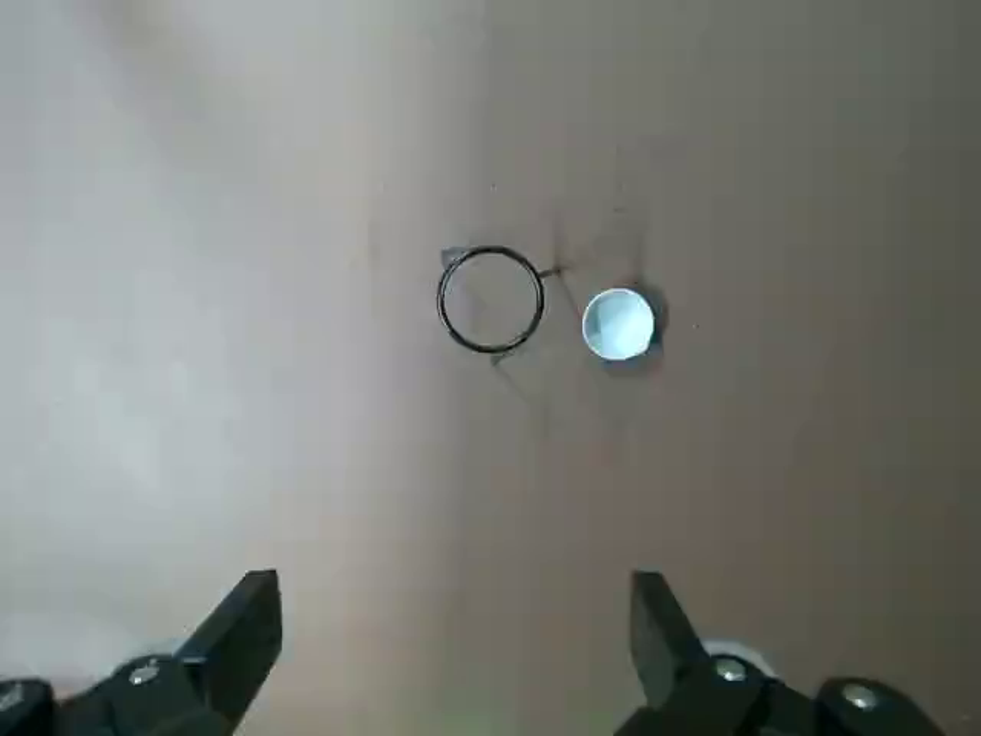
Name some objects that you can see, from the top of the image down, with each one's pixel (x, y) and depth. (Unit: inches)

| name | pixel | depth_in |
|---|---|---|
| black metal ring stand | [457, 256] | 22.6 |
| white cup | [618, 324] | 22.4 |

